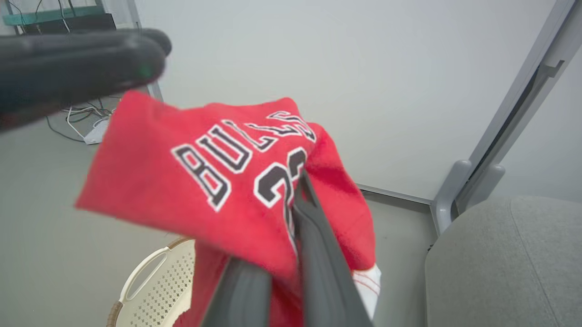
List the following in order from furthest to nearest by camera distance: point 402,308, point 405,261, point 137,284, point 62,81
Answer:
1. point 405,261
2. point 402,308
3. point 137,284
4. point 62,81

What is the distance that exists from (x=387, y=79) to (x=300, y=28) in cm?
23.6

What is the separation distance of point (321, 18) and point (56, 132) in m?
1.43

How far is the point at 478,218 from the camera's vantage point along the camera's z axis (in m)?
0.35

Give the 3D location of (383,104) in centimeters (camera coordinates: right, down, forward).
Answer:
(23.8, -14.6, 55.1)

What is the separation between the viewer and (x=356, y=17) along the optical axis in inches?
18.27

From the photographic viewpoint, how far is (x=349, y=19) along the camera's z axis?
470mm

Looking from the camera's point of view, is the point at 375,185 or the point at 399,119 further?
the point at 375,185

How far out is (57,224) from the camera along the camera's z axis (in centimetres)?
65.9

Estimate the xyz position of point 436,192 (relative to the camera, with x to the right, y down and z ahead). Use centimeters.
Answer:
(44.3, 9.1, 65.1)

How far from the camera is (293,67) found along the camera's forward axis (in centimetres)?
57.0

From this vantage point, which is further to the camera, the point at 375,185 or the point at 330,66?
the point at 375,185

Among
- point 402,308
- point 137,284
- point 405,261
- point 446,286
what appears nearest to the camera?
point 446,286

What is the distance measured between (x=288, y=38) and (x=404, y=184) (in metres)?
0.53

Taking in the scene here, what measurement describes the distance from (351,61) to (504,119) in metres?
0.37

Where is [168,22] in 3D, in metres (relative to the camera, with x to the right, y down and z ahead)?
(-0.337, -0.392, 0.606)

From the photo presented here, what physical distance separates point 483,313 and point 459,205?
0.48 metres

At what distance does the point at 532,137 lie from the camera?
48.4cm

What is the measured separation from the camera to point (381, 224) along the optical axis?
697 millimetres

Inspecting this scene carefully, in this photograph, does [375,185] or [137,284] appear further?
[375,185]

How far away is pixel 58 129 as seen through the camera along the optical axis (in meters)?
1.12

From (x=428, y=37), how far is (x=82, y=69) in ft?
1.85

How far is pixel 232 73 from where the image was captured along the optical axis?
2.084 feet
